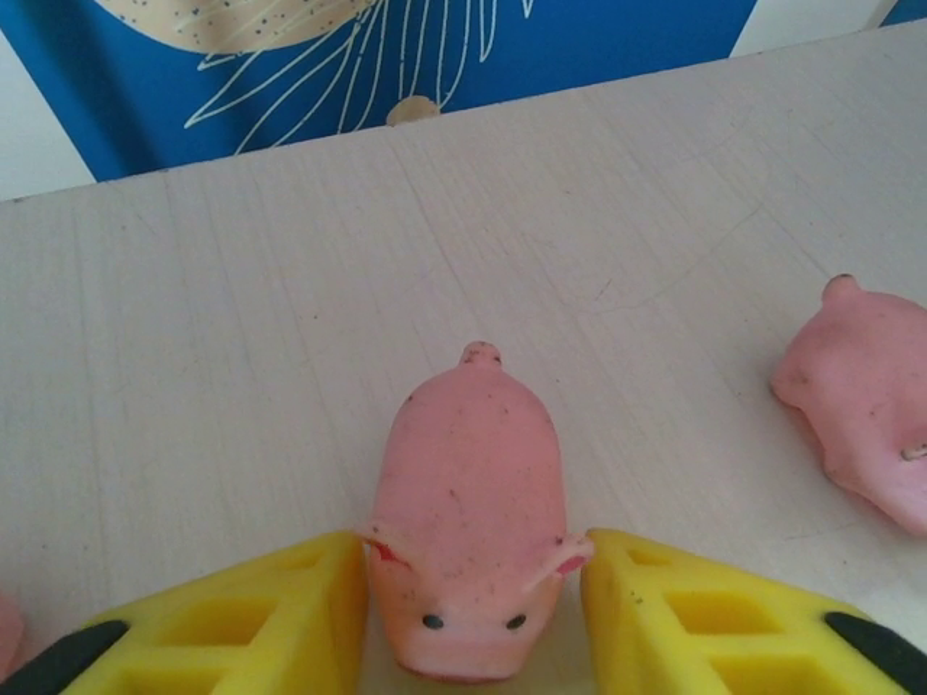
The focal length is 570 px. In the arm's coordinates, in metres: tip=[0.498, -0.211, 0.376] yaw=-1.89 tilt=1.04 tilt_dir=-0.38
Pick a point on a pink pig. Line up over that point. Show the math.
Pink pig: pixel (472, 530)
Going straight down, the gripper lands at: (473, 558)
Error right in the image: about -0.002 m
Error up in the image: about -0.001 m
Image right, in the arm's axes = (cos(yaw), sin(yaw)) = (cos(-1.89), sin(-1.89)) = (-0.314, -0.949)
Image up, in the arm's axes = (-sin(yaw), cos(yaw)) = (0.949, -0.314)
Move = error right * image right + error up * image up = -0.002 * (-0.314, -0.949) + (-0.001) * (0.949, -0.314) = (0.000, 0.002) m
Target = tip + move = (0.498, -0.211) + (0.000, 0.002) = (0.498, -0.209) m
Length of the move = sqrt(0.000^2 + 0.002^2) = 0.002 m
Lined up before the move (within 0.02 m)? 0.002 < 0.02, so yes
